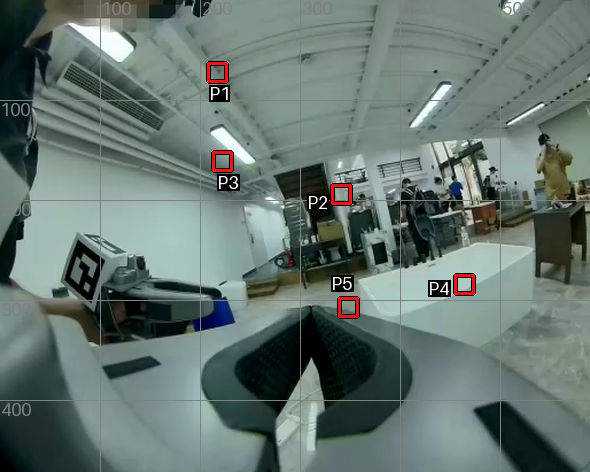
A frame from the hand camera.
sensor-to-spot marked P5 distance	7.2 ft.
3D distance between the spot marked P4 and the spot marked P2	11.3 ft.
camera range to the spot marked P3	10.6 ft.
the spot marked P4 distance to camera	2.7 ft.
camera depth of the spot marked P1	4.1 ft.
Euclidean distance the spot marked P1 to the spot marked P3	6.9 ft.
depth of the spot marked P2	13.1 ft.
